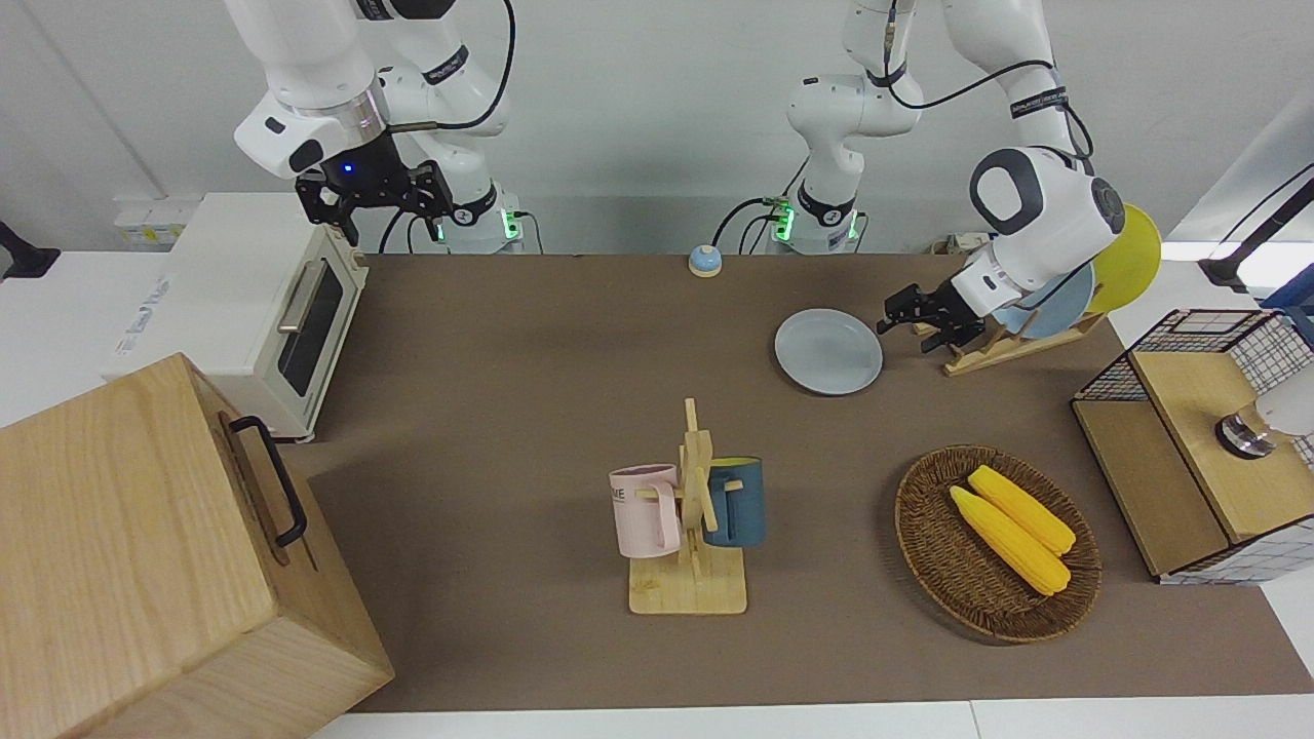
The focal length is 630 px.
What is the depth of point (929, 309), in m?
0.934
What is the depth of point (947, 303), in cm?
90.3
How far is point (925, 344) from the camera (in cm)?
102.6
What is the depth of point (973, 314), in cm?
89.2
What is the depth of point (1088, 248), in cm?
75.8
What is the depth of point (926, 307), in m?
0.930
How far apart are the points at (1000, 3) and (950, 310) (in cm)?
38.8
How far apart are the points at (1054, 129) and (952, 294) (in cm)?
25.2
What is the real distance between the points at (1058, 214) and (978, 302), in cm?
13.4
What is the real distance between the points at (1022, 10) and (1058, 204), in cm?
24.7
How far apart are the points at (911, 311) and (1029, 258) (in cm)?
18.8
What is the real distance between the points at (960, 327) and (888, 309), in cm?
13.5
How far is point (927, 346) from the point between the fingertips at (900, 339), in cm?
4.5
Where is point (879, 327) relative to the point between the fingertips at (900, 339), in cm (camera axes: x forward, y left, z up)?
-2.9, 4.5, 1.6
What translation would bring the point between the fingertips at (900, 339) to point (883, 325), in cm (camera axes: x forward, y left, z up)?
-3.6, 4.1, 1.9
